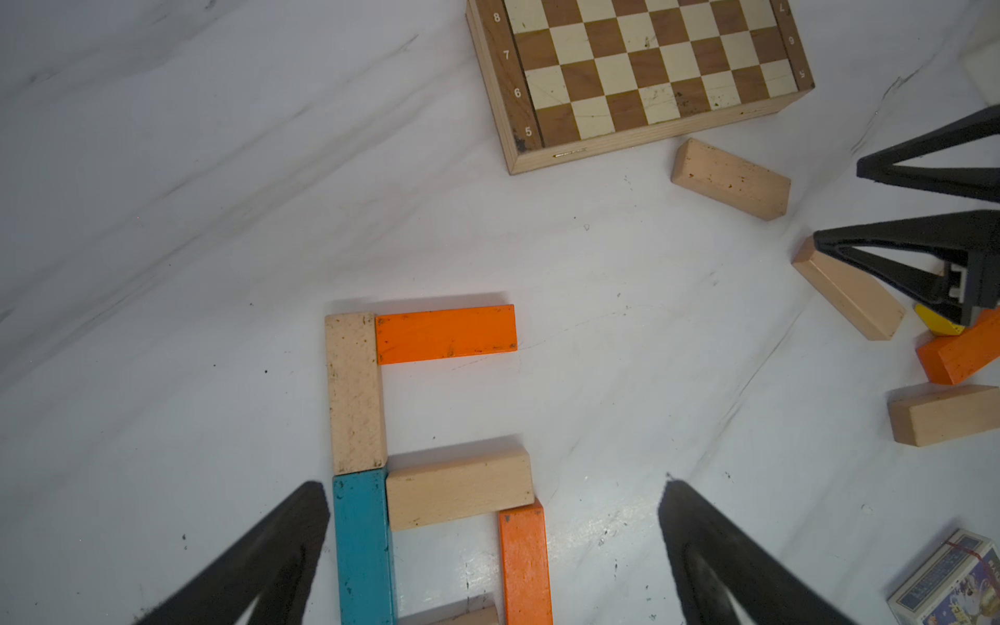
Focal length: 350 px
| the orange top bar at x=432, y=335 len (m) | 0.09 |
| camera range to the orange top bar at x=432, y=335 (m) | 0.22 |
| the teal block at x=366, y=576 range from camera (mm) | 203 |
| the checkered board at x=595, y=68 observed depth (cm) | 24 |
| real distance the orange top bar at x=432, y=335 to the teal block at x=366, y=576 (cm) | 14 |
